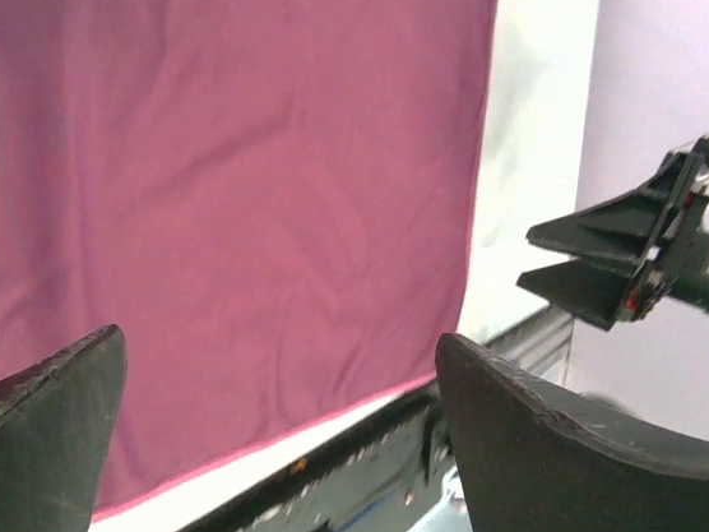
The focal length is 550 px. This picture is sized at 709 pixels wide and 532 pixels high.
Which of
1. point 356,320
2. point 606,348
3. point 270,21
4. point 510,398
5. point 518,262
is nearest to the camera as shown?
point 510,398

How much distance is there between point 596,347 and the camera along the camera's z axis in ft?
2.74

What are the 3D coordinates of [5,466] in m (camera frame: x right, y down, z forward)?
(-0.055, 0.032, 0.079)

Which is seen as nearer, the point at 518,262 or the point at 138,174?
the point at 138,174

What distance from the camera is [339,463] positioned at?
0.42m

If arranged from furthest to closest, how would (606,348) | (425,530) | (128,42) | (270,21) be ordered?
1. (606,348)
2. (425,530)
3. (270,21)
4. (128,42)

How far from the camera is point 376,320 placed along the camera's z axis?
1.421 feet

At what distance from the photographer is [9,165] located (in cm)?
20.3

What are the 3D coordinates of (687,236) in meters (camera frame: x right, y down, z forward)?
(0.238, -0.021, 0.426)

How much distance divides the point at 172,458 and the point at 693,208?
40.3 cm

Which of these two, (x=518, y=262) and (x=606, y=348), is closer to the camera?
(x=518, y=262)

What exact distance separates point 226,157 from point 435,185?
0.740 ft

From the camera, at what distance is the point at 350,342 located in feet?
1.34

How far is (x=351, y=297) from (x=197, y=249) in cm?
14.6

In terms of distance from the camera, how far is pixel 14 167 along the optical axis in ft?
0.67

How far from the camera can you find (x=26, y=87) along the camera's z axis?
8.02 inches

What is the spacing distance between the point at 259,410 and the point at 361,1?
0.27m

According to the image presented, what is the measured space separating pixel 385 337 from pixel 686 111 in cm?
52.2

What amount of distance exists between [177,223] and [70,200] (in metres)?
0.06

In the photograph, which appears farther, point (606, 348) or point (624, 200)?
point (606, 348)

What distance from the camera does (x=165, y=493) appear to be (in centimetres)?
29.1

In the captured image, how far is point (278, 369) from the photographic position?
350 millimetres

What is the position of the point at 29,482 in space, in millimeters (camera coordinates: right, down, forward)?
(-56, 38, 87)
